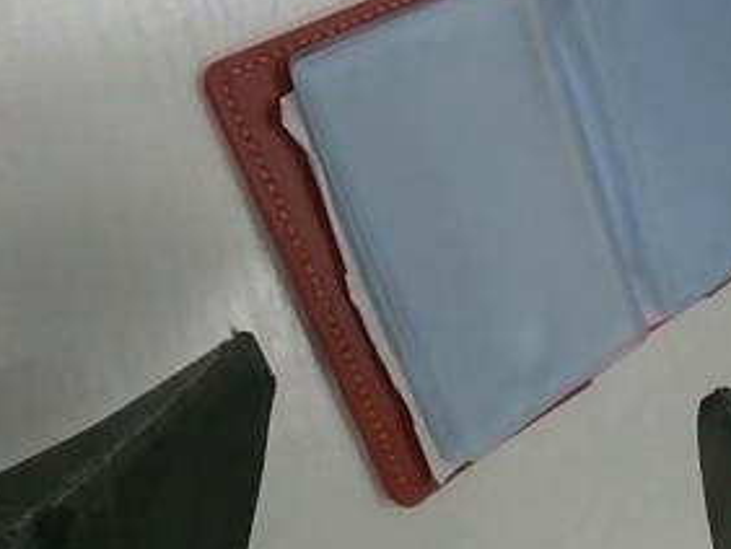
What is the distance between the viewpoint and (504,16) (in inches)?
8.58

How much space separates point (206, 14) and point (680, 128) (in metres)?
0.117

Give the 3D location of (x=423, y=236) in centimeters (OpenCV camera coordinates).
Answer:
(1.3, -0.8, 21.6)

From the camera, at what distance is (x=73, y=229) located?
191 mm

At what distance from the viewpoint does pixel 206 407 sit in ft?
0.448

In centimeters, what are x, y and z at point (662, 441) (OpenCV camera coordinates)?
(8.0, 4.5, 26.7)

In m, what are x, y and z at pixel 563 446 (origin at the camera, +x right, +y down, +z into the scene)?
(0.050, 0.043, 0.251)

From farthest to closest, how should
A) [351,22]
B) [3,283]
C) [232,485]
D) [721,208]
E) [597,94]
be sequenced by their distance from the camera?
1. [721,208]
2. [597,94]
3. [351,22]
4. [3,283]
5. [232,485]

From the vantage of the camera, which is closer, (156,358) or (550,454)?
(156,358)

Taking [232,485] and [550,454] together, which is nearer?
[232,485]

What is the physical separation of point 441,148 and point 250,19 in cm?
4.6

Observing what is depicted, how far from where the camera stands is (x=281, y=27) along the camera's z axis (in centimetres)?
20.4

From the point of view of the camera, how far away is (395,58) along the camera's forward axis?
0.207 meters

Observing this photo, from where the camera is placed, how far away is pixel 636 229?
0.240 m

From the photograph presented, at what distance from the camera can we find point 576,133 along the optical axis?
0.230 meters

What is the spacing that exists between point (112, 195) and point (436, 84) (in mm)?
68

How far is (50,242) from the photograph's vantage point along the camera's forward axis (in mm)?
189

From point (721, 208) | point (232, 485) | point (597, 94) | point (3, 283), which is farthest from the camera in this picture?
point (721, 208)

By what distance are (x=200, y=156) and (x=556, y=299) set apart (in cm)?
8.6

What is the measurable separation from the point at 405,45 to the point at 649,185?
0.240 feet

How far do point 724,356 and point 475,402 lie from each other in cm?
8.8

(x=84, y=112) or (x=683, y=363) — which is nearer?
(x=84, y=112)

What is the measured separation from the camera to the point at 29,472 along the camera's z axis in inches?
4.50
